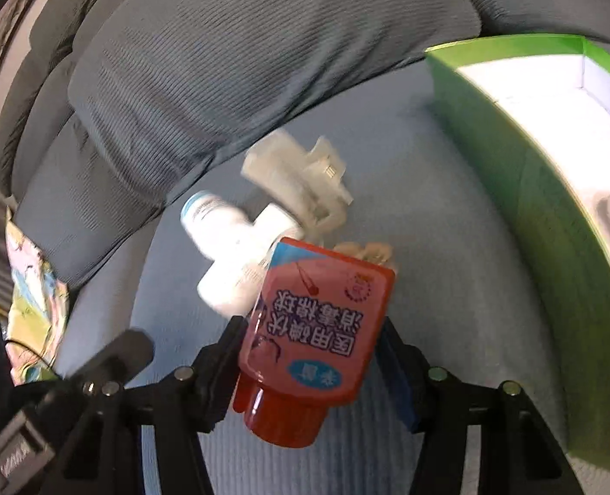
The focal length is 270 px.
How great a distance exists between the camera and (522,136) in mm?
80

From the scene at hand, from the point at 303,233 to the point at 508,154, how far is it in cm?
15.1

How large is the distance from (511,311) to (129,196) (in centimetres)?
58.9

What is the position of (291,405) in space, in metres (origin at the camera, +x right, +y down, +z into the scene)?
(-0.006, 0.060, 0.088)

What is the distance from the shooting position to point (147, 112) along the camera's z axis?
0.32 metres

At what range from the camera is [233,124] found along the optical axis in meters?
0.35

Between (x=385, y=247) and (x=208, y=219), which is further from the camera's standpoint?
(x=208, y=219)

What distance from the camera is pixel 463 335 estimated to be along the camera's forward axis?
0.395 feet

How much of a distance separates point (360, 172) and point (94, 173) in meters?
0.52

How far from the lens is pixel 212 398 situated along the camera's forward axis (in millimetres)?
72

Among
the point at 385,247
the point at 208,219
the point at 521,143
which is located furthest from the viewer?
the point at 208,219

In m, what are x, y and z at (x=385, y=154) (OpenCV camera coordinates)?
(0.071, -0.083, 0.219)

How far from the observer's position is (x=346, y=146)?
0.26m

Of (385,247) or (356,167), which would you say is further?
(356,167)

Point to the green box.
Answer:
(542, 240)

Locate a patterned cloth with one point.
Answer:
(35, 283)

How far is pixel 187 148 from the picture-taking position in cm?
37.5

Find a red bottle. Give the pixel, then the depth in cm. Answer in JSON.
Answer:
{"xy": [317, 331], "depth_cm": 9.3}

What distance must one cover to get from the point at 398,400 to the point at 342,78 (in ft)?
1.19

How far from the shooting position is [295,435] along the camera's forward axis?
0.09 meters
